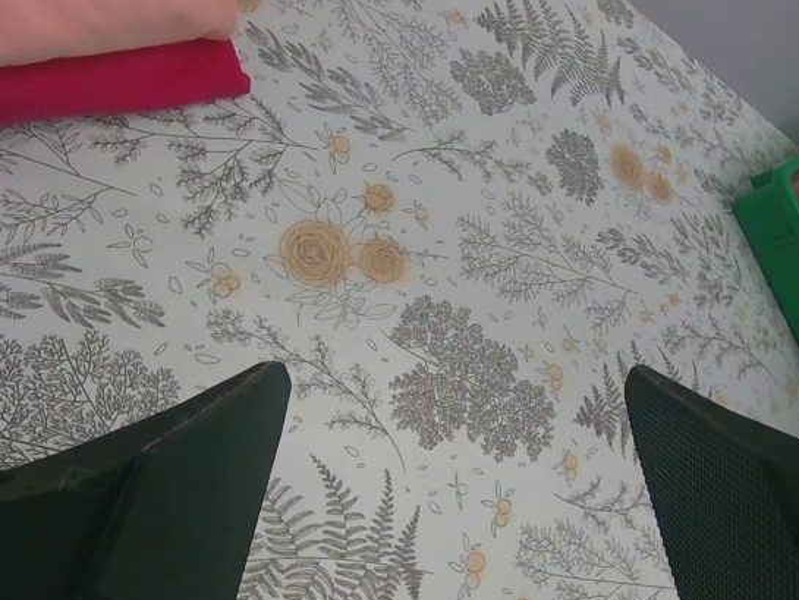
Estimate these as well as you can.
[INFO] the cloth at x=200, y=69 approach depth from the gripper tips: 19 centimeters.
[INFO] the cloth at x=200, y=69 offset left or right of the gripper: 13 centimeters to the left.
